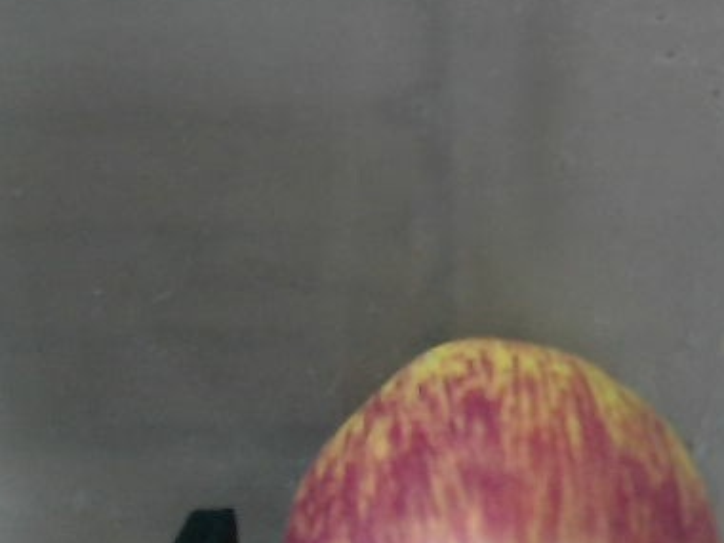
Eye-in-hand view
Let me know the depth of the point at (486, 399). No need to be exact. 124 millimeters
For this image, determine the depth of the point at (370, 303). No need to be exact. 156 millimeters
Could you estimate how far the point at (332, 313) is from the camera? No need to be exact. 157 millimeters
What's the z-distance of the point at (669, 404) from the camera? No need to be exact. 157 millimeters
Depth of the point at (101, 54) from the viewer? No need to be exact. 144 millimeters
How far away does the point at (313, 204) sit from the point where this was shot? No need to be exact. 150 millimeters
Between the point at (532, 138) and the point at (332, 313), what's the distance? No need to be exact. 46 millimeters
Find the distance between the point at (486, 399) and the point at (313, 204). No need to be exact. 47 millimeters
